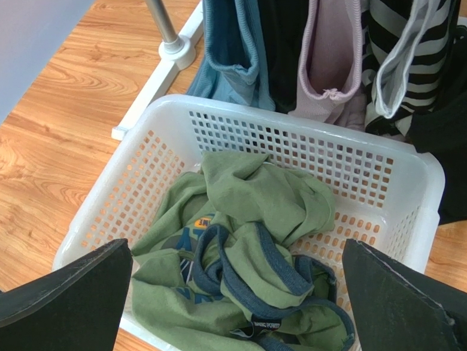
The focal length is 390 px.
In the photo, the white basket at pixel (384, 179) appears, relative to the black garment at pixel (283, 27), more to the right.
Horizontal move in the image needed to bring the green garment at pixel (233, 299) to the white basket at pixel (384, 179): right.
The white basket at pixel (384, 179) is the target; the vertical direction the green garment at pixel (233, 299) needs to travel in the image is up.
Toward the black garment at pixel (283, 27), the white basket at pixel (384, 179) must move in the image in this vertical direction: up.
